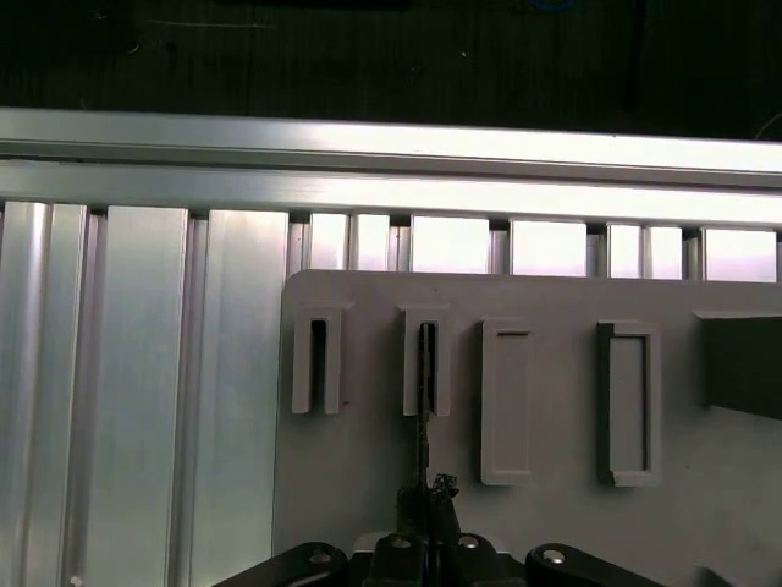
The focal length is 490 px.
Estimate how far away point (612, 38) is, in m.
1.06
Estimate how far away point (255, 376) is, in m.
0.18
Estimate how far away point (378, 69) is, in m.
1.02
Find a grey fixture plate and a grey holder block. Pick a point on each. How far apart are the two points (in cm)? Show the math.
Grey fixture plate: at (584, 434), depth ≈ 18.2 cm
Grey holder block: at (628, 345), depth ≈ 17.5 cm
Offset in the image plane ≈ 3.7 cm
Depth offset = 18.2 - 17.5 = 0.7 cm
Distance = √(offset in the image plane² + depth offset²) = √(3.7² + 0.7²) = 3.8 cm
